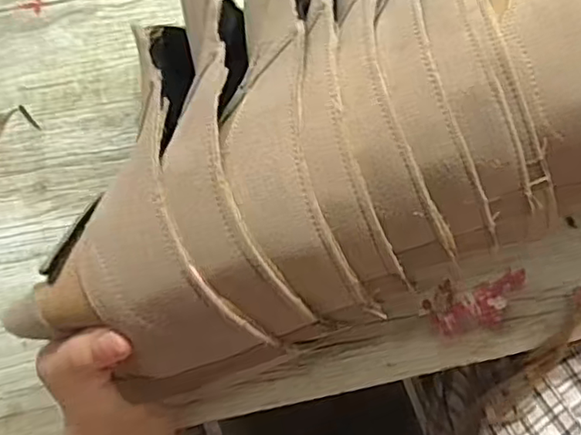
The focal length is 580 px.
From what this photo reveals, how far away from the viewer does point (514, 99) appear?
0.254 m

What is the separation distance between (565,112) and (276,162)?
0.458ft

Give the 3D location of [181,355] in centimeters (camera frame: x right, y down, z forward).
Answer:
(-4.6, 6.4, 30.3)

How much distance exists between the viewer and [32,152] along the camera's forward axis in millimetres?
486

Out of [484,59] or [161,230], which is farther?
[161,230]

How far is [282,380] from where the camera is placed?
40.0cm

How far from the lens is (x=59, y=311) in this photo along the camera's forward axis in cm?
30.8

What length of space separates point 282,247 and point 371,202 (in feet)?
0.145

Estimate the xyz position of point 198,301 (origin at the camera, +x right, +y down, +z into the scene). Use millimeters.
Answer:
(-36, 36, 282)

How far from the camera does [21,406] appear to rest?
44.4 centimetres

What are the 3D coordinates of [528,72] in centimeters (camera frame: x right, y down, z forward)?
(11.5, -7.0, 25.7)

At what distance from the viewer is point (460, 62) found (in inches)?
9.98

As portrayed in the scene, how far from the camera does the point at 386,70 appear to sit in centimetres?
26.6

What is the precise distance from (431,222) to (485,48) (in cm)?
8.7

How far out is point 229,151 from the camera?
0.287m

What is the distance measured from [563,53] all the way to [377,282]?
0.145 m

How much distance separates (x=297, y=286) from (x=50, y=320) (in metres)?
0.114

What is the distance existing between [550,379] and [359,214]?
20.8cm

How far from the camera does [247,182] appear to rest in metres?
0.273
